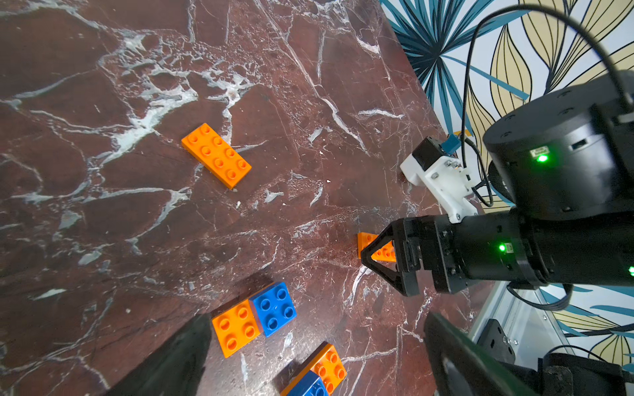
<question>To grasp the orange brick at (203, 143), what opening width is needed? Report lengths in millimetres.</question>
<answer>32 millimetres</answer>
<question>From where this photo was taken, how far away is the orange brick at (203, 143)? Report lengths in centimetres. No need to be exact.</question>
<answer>23 centimetres</answer>
